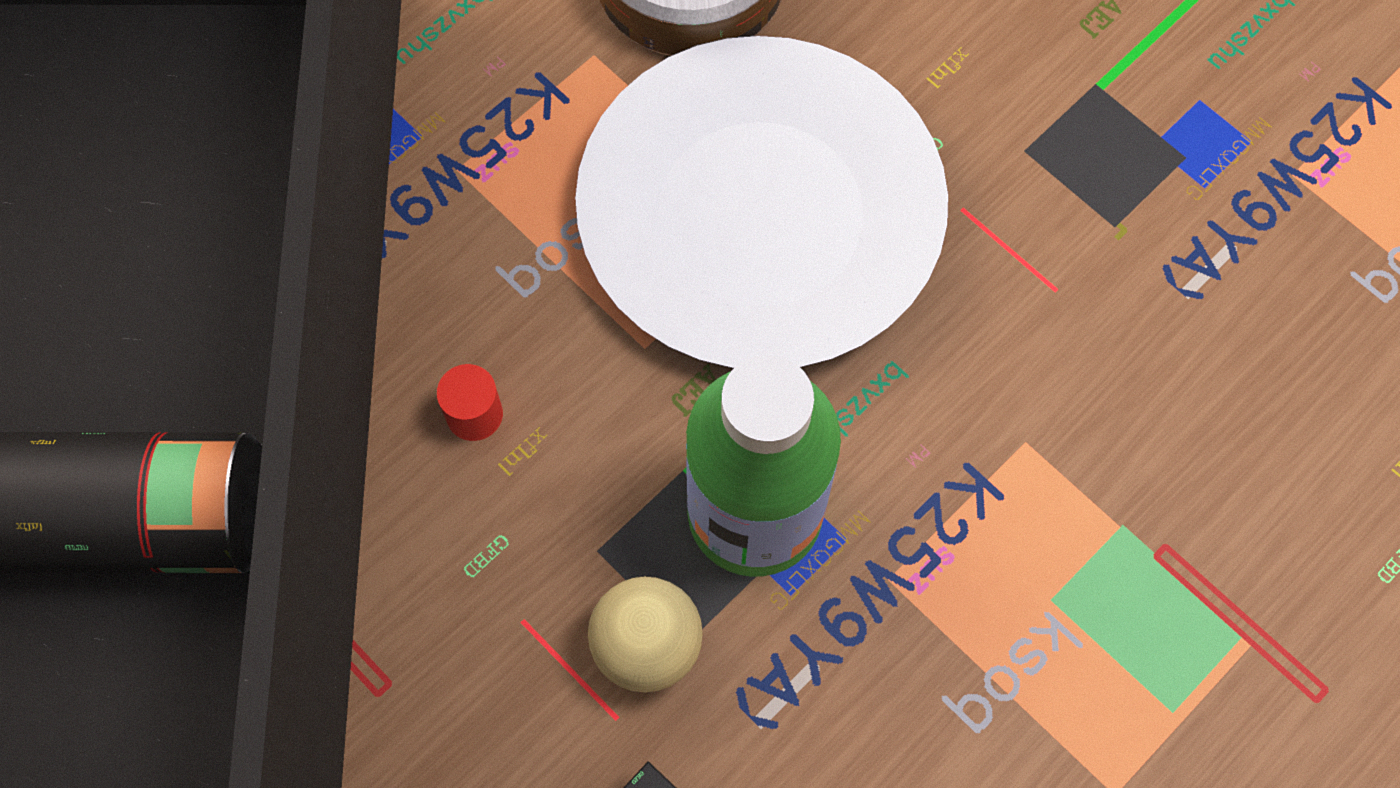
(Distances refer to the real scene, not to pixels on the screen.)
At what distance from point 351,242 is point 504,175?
0.320 feet

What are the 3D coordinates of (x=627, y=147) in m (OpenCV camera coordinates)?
(-0.031, -0.104, 0.713)

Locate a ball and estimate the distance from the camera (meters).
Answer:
(645, 634), 0.610 meters

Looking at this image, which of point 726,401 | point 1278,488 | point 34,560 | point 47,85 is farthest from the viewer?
point 47,85

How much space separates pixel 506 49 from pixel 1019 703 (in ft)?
1.165

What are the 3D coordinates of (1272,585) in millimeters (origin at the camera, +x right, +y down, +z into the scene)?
(224, 75, 661)

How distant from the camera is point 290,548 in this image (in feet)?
1.812

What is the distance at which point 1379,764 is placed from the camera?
25.05 inches

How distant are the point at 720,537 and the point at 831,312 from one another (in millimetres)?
118

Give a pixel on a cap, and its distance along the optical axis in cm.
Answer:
[470, 402], 65.9 cm

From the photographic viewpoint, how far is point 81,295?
700 millimetres

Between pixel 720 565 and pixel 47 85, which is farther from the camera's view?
pixel 47 85

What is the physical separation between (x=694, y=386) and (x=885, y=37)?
0.609 feet

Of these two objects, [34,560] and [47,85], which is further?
[47,85]

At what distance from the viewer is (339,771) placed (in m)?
0.629

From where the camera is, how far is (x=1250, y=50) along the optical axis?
29.36 inches

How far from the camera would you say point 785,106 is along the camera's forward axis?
0.727 m

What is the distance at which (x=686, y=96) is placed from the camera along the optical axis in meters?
0.723

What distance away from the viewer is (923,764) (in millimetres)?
636
